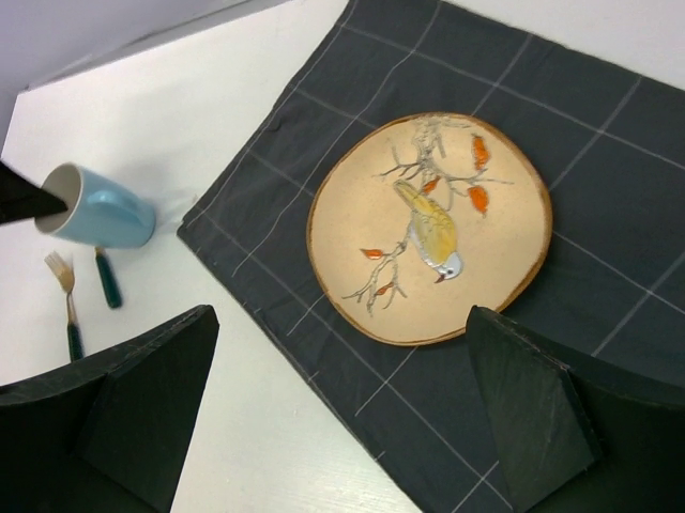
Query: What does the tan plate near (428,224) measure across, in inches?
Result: Around 7.6 in across.
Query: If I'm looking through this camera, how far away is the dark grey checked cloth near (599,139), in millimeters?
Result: Around 324 mm.
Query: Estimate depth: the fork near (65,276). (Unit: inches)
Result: Somewhere near 22.4 in.
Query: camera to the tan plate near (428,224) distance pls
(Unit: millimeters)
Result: 359 mm, roughly.
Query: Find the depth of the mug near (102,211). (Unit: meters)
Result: It's 0.438 m away.
